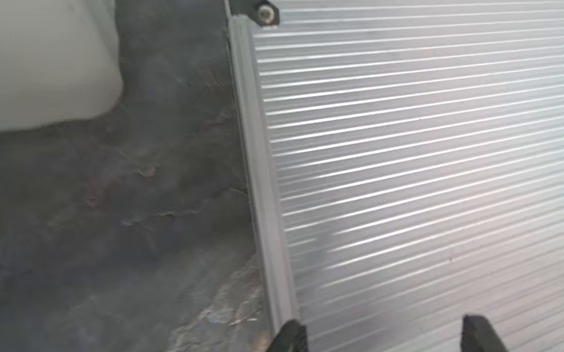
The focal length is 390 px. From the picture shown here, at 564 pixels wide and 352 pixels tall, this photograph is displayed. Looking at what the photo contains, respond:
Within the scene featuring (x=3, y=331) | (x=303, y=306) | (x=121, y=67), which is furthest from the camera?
(x=121, y=67)

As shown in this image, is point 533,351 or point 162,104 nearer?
point 533,351

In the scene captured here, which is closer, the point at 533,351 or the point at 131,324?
the point at 533,351

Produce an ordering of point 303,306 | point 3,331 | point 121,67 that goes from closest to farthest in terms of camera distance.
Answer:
point 303,306, point 3,331, point 121,67

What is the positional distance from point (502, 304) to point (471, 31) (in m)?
0.12

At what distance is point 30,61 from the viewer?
5.32 inches

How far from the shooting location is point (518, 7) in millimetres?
171

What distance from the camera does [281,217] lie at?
5.55 inches

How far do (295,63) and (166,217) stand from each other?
9.2 cm

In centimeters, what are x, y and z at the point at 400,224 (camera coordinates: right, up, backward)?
(4.6, -1.8, -14.6)

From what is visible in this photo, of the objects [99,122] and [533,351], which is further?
[99,122]

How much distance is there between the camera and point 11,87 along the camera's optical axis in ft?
0.49

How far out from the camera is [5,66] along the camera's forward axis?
135mm

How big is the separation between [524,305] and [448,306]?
1.37 inches

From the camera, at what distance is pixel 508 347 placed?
0.465 feet

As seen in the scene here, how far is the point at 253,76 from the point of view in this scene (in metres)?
0.15

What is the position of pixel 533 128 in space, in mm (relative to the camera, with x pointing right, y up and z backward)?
(118, 20, -159)

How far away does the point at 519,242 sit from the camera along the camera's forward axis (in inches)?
5.87

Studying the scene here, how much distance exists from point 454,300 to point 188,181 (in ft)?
0.43

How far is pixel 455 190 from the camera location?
150mm

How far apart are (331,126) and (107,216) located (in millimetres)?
109

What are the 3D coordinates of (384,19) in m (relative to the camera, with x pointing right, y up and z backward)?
(0.046, 0.066, -0.162)
